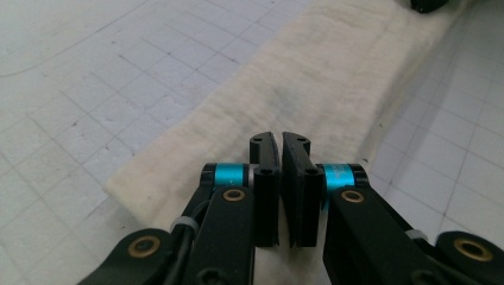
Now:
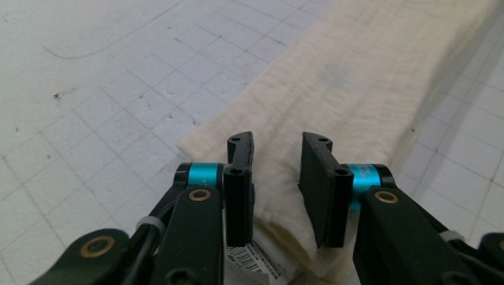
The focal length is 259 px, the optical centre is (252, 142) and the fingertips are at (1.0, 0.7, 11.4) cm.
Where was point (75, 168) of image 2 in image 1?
out of view
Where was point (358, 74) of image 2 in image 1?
[308, 100]
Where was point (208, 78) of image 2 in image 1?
[153, 102]
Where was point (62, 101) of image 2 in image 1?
out of view
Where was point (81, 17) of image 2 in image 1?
[11, 27]
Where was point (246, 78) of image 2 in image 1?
[194, 102]
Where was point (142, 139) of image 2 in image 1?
[71, 176]
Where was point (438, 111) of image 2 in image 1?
[392, 136]
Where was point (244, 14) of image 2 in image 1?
[197, 28]
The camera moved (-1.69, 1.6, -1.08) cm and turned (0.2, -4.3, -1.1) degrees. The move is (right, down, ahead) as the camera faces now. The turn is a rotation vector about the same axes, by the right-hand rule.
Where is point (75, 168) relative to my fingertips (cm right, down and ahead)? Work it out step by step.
Match in image 1: out of view, so can't triangulate
Depth by eye ~ 12.7 cm
Right of the camera = (x - centre x) * depth / focal length = (75 - 252) * 12.7 / 259 = -8.7 cm
Down from the camera = (y - centre y) * depth / focal length = (168 - 142) * 12.7 / 259 = 1.3 cm
Offset = (right, down, depth) - fingertips = (-8.7, 1.3, 12.7) - (1.0, 0.7, 11.4) = (-9.7, 0.6, 1.3) cm
Would the fingertips close on that exact spot? no
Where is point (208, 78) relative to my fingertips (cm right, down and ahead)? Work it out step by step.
Match in image 1: (153, 102)
Lens distortion: small
Without the rotation = (153, 102) rotated by (-0.2, 4.3, 1.1) degrees = (175, 102)
Shift in x = 175 - 208 = -33 px
Pixels from centre = 175 - 252 = -77 px
Depth = (focal length * move right - pixels from centre * move ahead) / shift = (259 * (-1.69) - (-77) * (-1.08)) / (-33) = (-437.71 - 83.16) / (-33) = -520.87 / (-33) = 15.8 cm
Right of the camera = (x - centre x) * depth / focal length = (208 - 252) * 15.8 / 259 = -2.7 cm
Down from the camera = (y - centre y) * depth / focal length = (78 - 142) * 15.8 / 259 = -3.9 cm
Offset = (right, down, depth) - fingertips = (-2.7, -3.9, 15.8) - (1.0, 0.7, 11.4) = (-3.7, -4.6, 4.4) cm
Would the fingertips close on that exact spot? no
